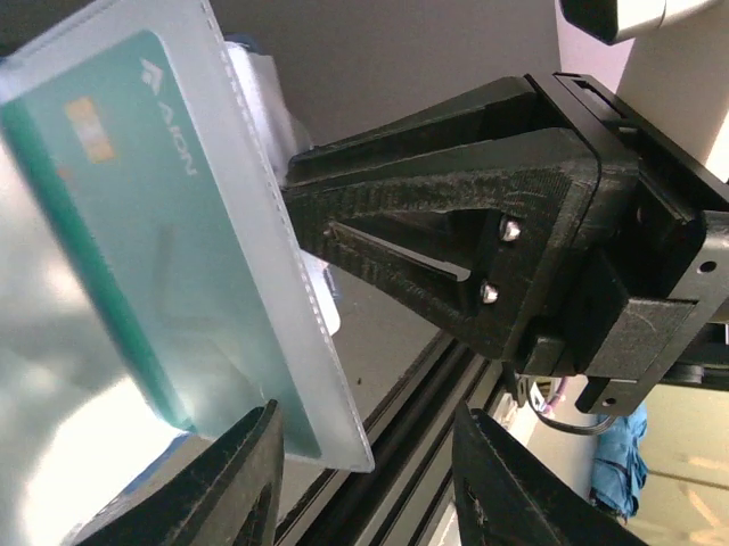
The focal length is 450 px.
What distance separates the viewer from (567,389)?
1.698 feet

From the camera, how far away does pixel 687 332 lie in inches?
3.84

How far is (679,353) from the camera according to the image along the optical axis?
0.102 metres

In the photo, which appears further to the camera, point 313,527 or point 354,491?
point 354,491

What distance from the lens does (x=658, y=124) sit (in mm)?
119

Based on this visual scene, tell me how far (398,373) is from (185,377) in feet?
0.437

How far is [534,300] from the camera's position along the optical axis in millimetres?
118

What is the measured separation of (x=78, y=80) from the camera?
0.086 m

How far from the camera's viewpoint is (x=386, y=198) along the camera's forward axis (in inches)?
4.51

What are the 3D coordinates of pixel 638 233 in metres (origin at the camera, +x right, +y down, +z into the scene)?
(0.062, -0.010, 0.101)

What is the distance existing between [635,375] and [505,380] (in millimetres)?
255

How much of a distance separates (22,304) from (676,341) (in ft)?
0.467

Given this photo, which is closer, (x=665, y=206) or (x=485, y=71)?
(x=665, y=206)

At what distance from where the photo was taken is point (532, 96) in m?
0.131

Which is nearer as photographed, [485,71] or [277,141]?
[277,141]

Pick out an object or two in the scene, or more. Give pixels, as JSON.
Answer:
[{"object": "raised clear sleeve", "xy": [264, 256]}]

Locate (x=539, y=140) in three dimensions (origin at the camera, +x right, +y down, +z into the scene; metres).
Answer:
(0.042, -0.033, 0.107)

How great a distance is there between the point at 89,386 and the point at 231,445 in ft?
0.176
